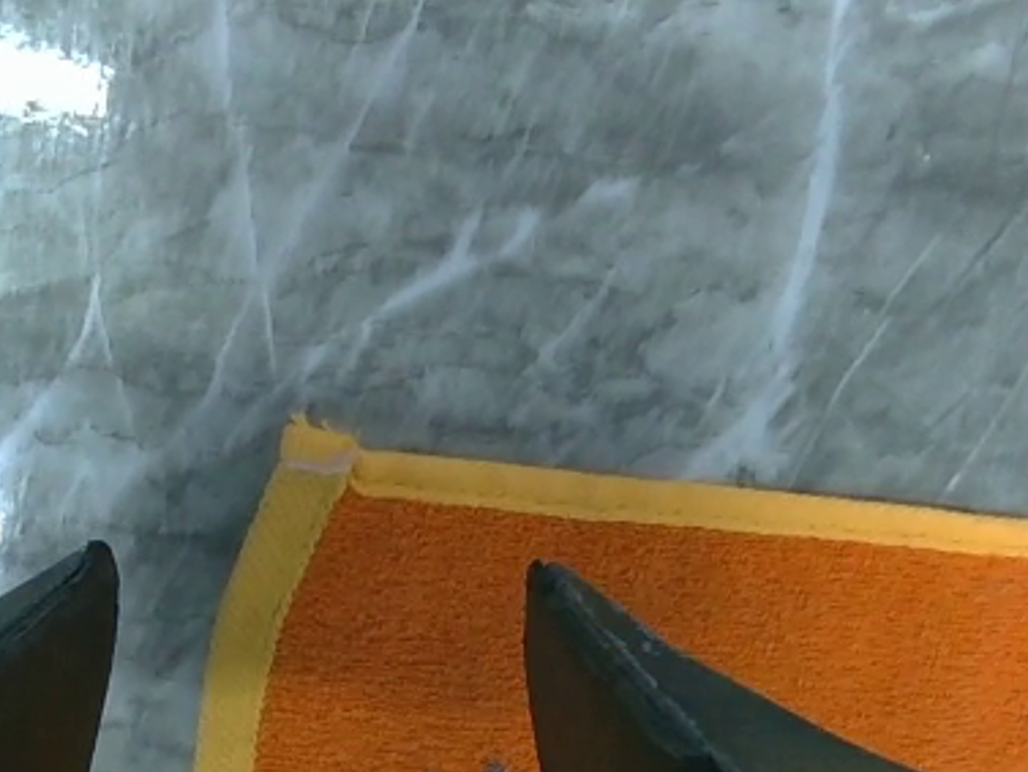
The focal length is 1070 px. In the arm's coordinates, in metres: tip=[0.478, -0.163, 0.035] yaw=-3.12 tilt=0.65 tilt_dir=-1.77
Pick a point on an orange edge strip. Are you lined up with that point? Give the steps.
Orange edge strip: pixel (323, 462)
Where the gripper would land if it went straight down: (303, 541)
Gap right in the image ≈ 0.003 m
Gap up in the image ≈ 0.012 m
Image right, in the arm's axes = (cos(yaw), sin(yaw)) = (cos(-3.12), sin(-3.12)) = (-1.000, -0.022)
Image up, in the arm's axes = (-sin(yaw), cos(yaw)) = (0.022, -1.000)
Move = gap right · image right + gap up · image up = 0.003 · (-1.000, -0.022) + 0.012 · (0.022, -1.000) = (-0.003, -0.012) m
New position = tip + move = (0.478, -0.163) + (-0.003, -0.012) = (0.475, -0.175) m
Length of the move = √((-0.003)² + (-0.012)²) = 0.012 m
Lined up (within 0.02 m)? 0.012 < 0.02, so yes
